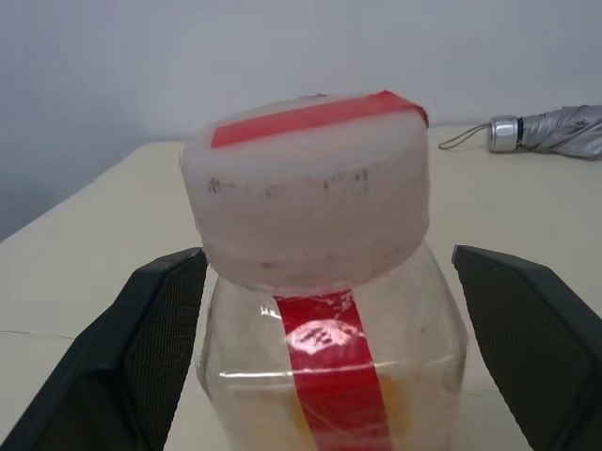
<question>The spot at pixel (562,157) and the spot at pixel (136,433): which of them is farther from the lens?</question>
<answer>the spot at pixel (562,157)</answer>
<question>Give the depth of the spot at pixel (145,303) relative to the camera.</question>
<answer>65 millimetres</answer>
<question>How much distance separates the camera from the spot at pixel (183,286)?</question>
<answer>81 millimetres</answer>
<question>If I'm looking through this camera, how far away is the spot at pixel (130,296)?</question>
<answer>67 millimetres</answer>
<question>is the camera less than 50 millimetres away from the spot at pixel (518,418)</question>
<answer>nope</answer>
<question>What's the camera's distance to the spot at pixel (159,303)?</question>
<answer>68 millimetres</answer>
